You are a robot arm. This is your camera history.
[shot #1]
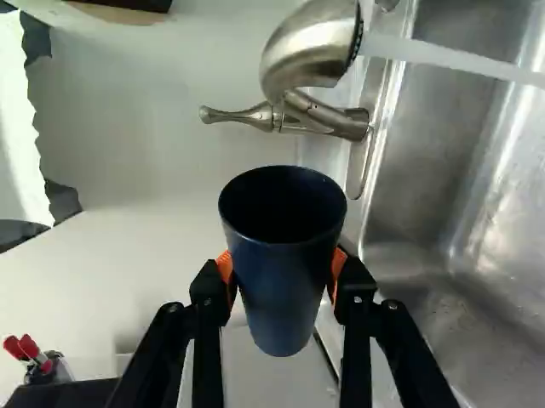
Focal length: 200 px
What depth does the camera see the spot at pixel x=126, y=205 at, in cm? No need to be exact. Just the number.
41
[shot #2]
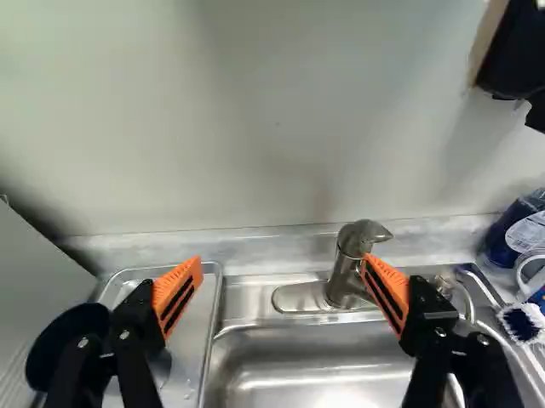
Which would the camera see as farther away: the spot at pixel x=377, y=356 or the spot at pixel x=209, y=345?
spot at pixel x=377, y=356
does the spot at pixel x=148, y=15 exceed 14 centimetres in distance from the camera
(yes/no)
Yes
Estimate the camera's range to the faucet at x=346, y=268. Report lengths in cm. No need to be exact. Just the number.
30
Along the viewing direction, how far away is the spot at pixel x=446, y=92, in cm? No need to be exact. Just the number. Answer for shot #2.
26
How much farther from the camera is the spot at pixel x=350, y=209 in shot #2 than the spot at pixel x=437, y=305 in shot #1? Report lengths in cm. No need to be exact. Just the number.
9
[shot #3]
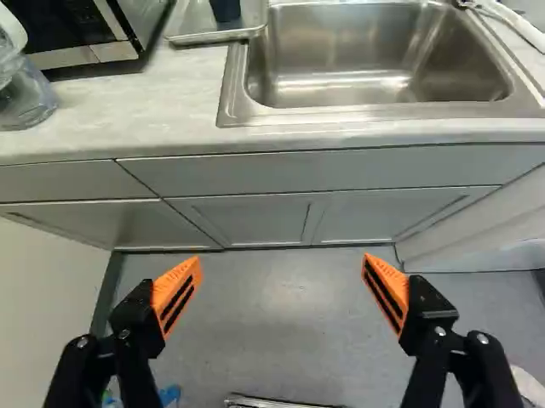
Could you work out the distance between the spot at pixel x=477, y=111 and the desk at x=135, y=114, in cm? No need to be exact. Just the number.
62
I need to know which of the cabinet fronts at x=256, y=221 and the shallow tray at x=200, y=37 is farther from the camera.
cabinet fronts
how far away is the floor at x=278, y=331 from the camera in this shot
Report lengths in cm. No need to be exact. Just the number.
95
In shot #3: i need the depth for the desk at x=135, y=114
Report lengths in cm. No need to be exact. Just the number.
38
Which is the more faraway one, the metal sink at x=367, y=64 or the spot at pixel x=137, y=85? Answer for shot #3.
metal sink at x=367, y=64
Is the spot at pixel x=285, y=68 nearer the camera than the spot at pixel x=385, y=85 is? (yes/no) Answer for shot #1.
Yes
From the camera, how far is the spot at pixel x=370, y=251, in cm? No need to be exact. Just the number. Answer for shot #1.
38
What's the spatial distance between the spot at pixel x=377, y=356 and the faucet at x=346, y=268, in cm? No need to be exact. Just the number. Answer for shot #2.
33
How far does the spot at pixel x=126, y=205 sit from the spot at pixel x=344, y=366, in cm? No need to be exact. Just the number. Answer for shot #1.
48
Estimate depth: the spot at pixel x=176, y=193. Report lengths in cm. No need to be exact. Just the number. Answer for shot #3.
52
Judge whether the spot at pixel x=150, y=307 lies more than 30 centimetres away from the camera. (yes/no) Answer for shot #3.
No
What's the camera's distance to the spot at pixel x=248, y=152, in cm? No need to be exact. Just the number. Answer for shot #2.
30
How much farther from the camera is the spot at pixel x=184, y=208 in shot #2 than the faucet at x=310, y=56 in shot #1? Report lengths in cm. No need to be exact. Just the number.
25
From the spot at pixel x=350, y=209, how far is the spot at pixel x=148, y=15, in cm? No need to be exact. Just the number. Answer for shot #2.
38
